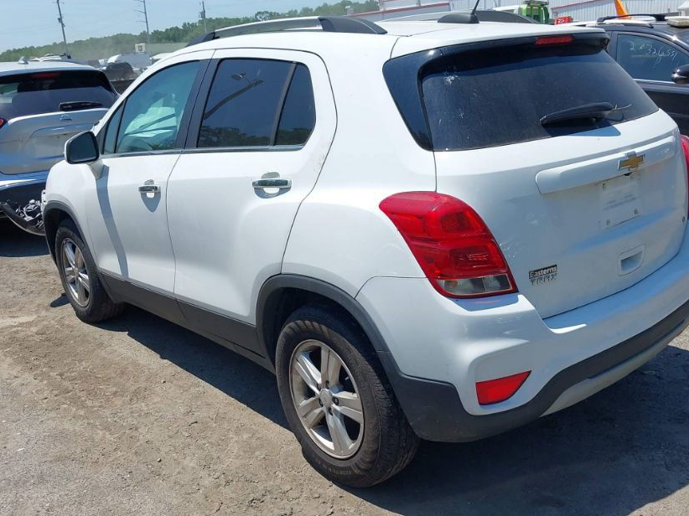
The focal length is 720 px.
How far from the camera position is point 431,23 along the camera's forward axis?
11.0 ft

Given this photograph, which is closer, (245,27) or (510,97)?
(510,97)

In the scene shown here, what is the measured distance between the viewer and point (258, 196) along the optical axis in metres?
3.24

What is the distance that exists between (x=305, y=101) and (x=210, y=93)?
820mm

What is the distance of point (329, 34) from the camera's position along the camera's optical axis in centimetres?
323

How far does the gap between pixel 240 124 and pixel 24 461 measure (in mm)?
1966

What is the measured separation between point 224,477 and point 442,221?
1.67 meters

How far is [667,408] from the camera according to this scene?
3.58 metres

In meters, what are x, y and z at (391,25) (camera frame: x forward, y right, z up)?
(3.35, 0.22, 1.08)

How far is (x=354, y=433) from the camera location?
3111 millimetres

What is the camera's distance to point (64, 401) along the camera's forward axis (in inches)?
166

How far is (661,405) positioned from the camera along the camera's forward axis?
3618 millimetres

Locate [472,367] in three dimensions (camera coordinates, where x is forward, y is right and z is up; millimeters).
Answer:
(2513, 445, -380)

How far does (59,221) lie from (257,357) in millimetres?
2533

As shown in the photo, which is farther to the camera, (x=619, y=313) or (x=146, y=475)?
(x=146, y=475)

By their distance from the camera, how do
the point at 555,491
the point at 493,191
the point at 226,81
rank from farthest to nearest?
the point at 226,81, the point at 555,491, the point at 493,191

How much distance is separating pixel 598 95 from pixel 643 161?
35cm

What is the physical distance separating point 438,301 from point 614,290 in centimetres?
83

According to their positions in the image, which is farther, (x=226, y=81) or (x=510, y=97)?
(x=226, y=81)

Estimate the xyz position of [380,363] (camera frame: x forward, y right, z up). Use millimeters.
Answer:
(2787, 138, -407)

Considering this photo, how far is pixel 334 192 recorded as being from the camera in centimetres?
287

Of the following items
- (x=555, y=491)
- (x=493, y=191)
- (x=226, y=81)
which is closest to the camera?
(x=493, y=191)

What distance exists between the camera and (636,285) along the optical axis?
2969mm
